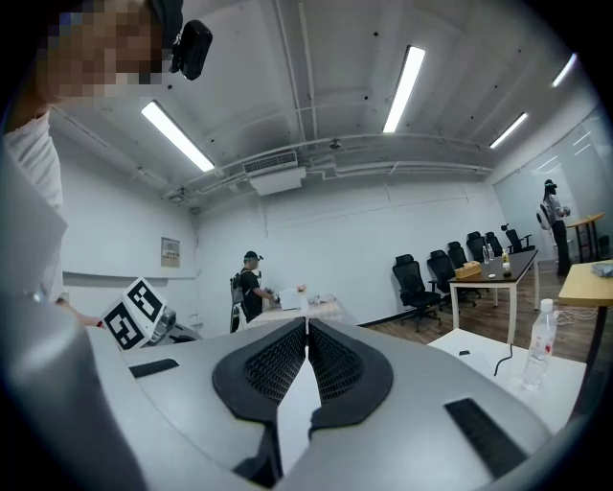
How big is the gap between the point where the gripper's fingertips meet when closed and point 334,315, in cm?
148.3

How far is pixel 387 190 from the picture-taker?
8.682 feet

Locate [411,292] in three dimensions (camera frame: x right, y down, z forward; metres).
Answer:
(1.726, 0.729, 2.058)

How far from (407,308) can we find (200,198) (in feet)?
15.60

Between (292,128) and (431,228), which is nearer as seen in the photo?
(292,128)

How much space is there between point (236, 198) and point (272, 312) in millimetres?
2504

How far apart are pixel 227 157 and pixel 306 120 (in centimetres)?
149.4

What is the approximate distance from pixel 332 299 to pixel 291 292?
61.8 cm

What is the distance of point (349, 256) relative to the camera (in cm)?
251.8

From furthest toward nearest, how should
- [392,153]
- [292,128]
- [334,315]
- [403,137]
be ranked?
[392,153] > [403,137] > [292,128] > [334,315]

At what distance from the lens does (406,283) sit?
2113 millimetres

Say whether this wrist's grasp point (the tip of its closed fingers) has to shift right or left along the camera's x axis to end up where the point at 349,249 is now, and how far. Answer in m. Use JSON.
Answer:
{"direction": "right", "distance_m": 0.754}

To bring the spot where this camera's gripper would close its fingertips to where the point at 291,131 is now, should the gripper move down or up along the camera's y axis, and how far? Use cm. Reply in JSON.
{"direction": "up", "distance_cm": 190.9}

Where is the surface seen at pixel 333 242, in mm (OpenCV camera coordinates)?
(477, -106, 2589)

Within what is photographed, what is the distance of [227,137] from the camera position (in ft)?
5.87

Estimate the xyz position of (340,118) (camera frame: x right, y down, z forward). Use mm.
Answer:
(565, -2209, 1959)

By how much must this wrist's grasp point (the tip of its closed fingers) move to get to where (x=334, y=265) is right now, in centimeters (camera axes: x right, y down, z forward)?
(48.9, 24.8, 241.3)

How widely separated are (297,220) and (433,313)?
291.4 cm

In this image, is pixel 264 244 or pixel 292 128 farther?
pixel 264 244

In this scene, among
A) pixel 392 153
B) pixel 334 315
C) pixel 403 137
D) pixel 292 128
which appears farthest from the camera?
pixel 392 153

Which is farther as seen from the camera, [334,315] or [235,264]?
[235,264]

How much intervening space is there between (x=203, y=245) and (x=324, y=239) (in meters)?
2.61

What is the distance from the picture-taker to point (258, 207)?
283.7 centimetres

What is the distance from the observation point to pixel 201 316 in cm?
252.7

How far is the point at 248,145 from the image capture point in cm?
205.3

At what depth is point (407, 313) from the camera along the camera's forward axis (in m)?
2.20

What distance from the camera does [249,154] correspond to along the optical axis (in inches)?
88.98
